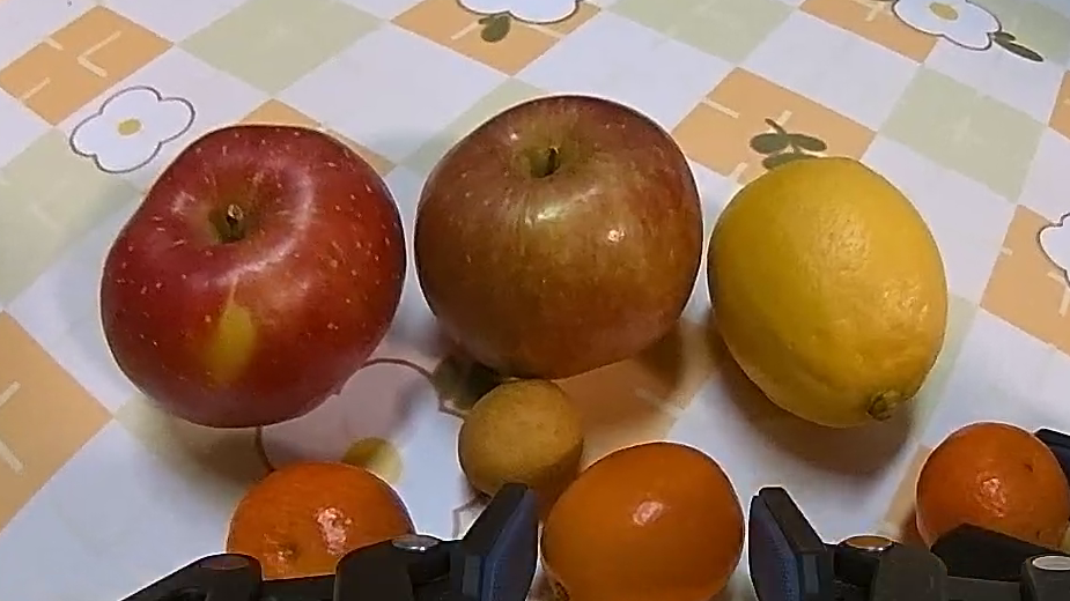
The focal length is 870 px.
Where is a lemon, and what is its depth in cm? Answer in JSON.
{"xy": [826, 274], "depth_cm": 18.0}
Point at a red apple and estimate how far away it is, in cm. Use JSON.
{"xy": [253, 279], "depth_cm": 15.1}
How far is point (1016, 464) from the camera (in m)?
0.17
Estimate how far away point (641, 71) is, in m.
0.29
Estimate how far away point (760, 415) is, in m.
0.21
